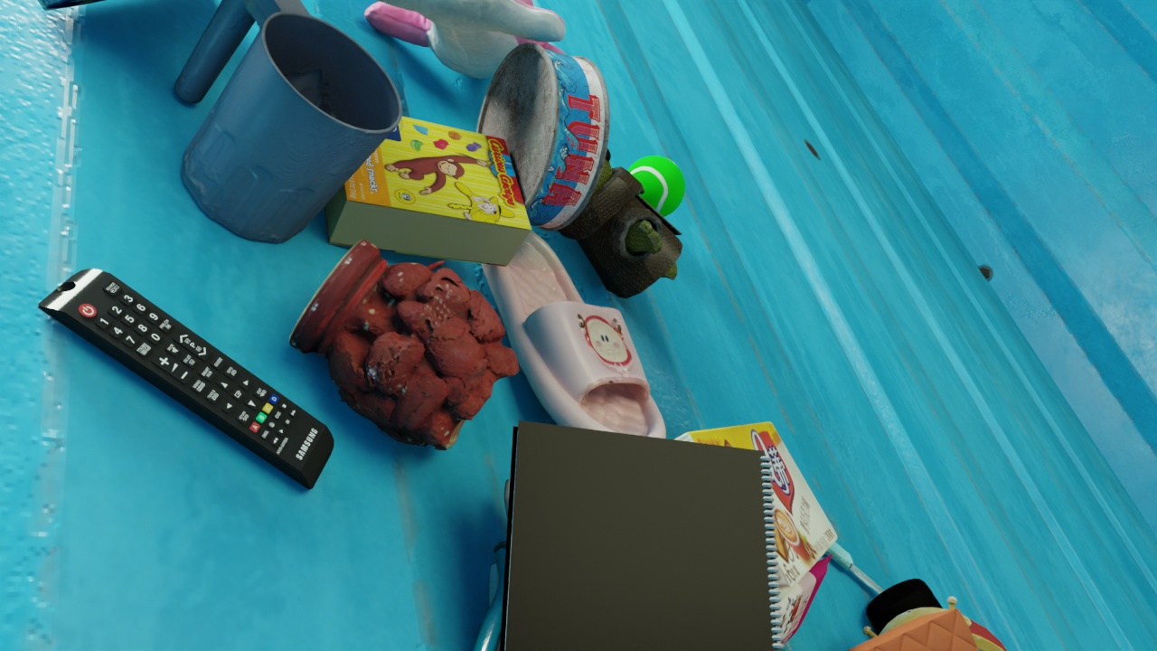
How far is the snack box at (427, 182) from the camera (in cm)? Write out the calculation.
Edges: (327, 204), (531, 231)
Real size ~ 14.0 cm
Size in the image = sqrt((531 - 327)**2 + (231 - 204)**2) = 206 px
Focal length ~ 830 px
Depth = focal length * real size / size in the image = 830 * 14.0 / 206 = 56.4 cm
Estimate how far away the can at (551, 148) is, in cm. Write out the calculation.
Edges: (540, 46), (540, 227)
Real size ~ 13.4 cm
Size in the image = 227 - 46 = 181 px
Depth = focal length * real size / size in the image = 830 * 13.4 / 181 = 61.4 cm
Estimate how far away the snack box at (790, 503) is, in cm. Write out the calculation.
Edges: (685, 432), (792, 591)
Real size ~ 13.4 cm
Size in the image = sqrt((792 - 685)**2 + (591 - 432)**2) = 192 px
Depth = focal length * real size / size in the image = 830 * 13.4 / 192 = 57.9 cm
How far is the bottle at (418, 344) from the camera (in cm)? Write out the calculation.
Edges: (330, 273), (482, 406)
Real size ~ 11.3 cm
Size in the image = sqrt((482 - 330)**2 + (406 - 273)**2) = 202 px
Depth = focal length * real size / size in the image = 830 * 11.3 / 202 = 46.4 cm
